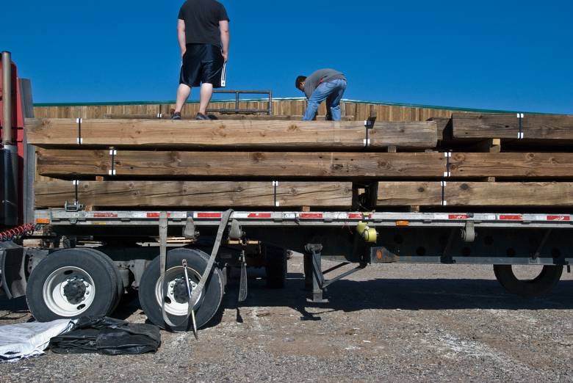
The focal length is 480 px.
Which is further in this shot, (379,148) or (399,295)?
(399,295)

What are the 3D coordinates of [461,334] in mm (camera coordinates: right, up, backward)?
(2081, -1697, -5754)

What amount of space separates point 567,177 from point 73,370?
5.85 meters

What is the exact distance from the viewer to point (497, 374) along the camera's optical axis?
4367mm

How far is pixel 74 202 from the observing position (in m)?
5.64

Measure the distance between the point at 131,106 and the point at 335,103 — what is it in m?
9.10

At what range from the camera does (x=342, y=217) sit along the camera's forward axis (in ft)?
18.6

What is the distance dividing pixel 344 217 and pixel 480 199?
163cm

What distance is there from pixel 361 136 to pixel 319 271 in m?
1.74

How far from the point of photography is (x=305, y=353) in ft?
16.2

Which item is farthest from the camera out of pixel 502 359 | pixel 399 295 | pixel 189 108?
pixel 189 108

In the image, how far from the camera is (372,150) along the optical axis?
5.95 metres

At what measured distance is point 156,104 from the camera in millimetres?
14055

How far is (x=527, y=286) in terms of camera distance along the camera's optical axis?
7645 mm

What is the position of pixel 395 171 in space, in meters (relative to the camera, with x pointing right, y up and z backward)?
(1.28, 0.24, -5.70)

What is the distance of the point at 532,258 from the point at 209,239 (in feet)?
13.8

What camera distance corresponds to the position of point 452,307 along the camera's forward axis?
24.0ft

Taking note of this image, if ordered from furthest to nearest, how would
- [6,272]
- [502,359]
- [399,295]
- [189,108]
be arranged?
[189,108] → [399,295] → [6,272] → [502,359]

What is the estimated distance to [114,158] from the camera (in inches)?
223

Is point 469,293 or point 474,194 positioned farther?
point 469,293

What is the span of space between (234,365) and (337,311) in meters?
2.68

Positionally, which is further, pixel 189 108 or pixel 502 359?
pixel 189 108

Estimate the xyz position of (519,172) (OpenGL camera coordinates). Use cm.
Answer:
(280, 23, -582)
